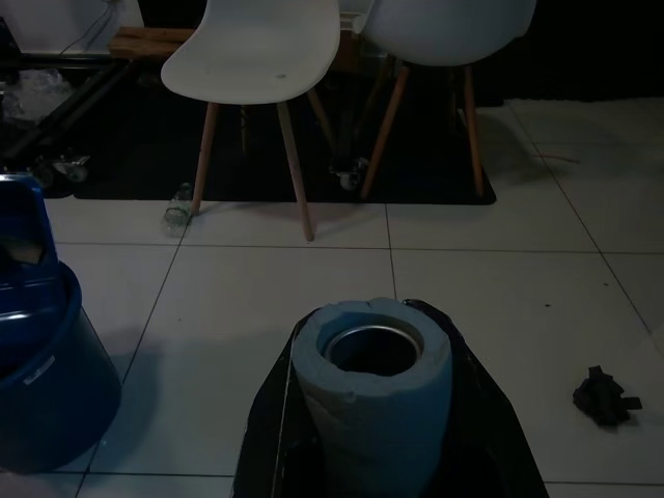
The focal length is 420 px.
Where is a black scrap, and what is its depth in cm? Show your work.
Location: (602, 396)
Opposite edges: (590, 418), (619, 383)
Apparent span = √((619 - 590)² + (418 - 383)²) = 45 px
Real span ≈ 8.6 cm
Depth = focal length × real span / apparent span = 420 × 8.6 / 45 = 80.3 cm
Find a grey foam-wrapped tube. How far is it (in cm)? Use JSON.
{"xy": [372, 389], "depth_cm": 6.0}
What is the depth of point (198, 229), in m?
1.190
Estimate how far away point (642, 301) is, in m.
1.011
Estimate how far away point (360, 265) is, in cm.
109.2
